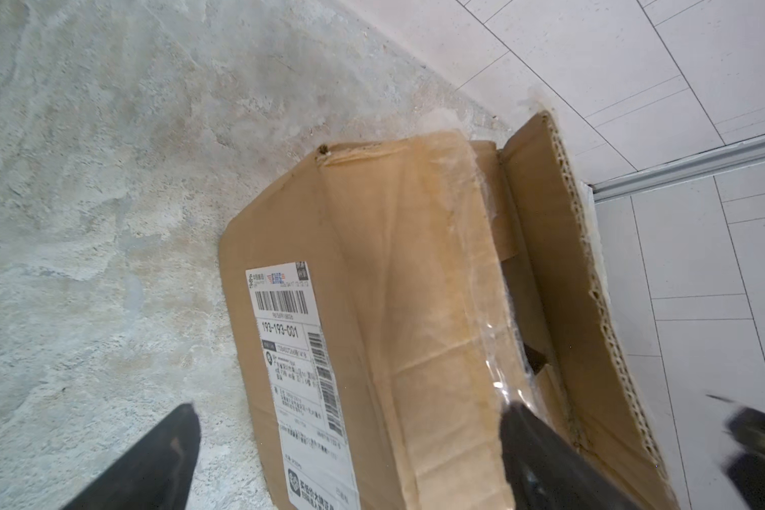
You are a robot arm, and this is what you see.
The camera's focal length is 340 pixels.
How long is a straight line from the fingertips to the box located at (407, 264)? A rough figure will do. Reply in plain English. It's 5 centimetres.
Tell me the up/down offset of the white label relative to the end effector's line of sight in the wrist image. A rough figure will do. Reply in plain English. Shift 9 centimetres down to line up.
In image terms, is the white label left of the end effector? Yep
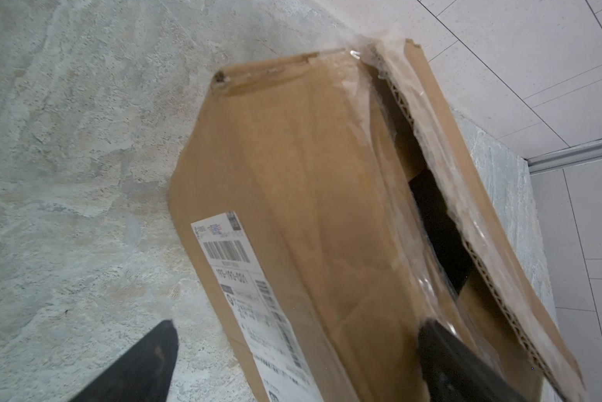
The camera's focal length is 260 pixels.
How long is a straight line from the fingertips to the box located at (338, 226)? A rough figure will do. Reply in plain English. It's 4 centimetres.
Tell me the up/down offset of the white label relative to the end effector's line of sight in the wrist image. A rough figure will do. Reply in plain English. Shift 5 centimetres down to line up.
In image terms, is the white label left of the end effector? Yep
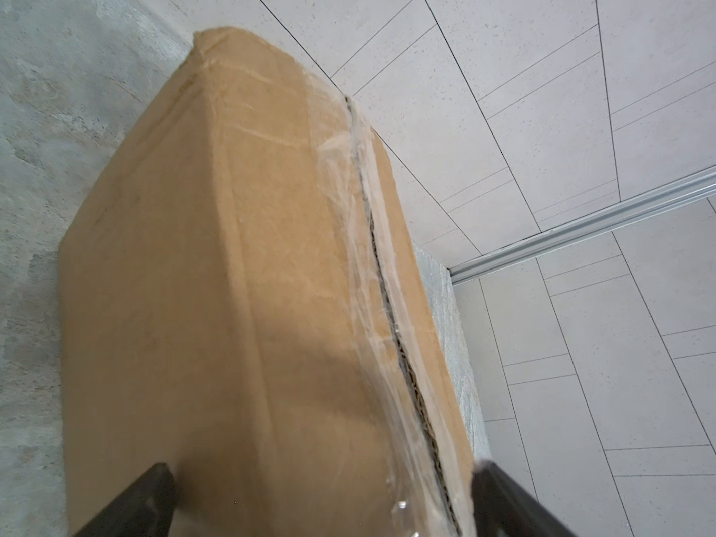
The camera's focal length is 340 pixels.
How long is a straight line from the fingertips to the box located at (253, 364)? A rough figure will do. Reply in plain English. It's 4 centimetres.
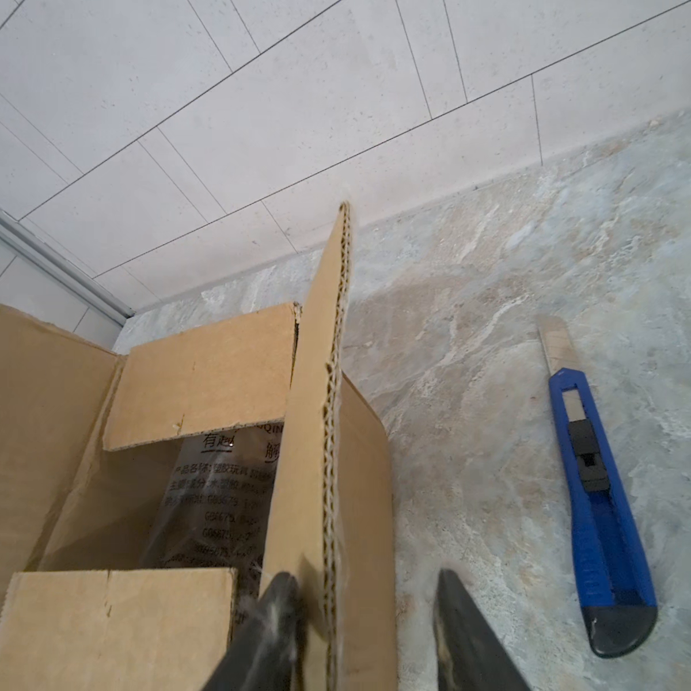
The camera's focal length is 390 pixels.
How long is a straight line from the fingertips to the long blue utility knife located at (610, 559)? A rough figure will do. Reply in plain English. It's 18 centimetres.
